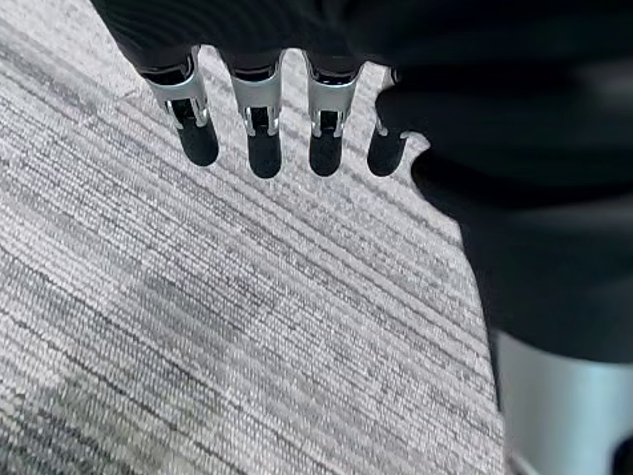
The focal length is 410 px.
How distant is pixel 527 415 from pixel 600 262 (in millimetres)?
30

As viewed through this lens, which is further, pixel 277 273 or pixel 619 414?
pixel 277 273

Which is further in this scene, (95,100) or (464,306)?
(464,306)

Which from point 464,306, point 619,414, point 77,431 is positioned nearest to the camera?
point 619,414

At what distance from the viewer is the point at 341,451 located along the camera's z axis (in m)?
0.233

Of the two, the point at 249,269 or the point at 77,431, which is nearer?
the point at 77,431

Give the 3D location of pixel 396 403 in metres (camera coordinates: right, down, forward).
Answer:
(0.051, 0.106, 0.266)

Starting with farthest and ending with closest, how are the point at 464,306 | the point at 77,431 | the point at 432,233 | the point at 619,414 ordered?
the point at 432,233 → the point at 464,306 → the point at 77,431 → the point at 619,414

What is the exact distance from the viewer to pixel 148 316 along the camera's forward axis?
229 millimetres

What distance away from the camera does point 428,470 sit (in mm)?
250

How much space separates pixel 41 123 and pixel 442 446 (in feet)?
1.098

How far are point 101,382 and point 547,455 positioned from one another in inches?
7.84

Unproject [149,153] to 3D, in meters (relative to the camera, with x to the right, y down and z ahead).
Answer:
(-0.121, -0.060, 0.295)

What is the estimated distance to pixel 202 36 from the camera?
88 millimetres

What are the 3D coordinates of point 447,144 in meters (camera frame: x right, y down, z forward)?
(0.019, -0.013, 0.062)

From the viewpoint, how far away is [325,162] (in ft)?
0.594

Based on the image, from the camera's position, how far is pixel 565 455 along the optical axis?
0.067 metres

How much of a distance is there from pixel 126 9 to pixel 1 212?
0.207 m

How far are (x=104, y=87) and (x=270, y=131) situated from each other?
22.1 cm

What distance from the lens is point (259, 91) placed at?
0.140 m

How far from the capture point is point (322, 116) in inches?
6.18

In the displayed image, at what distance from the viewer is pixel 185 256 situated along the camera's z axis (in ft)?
0.854

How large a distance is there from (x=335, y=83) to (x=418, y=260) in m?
0.235
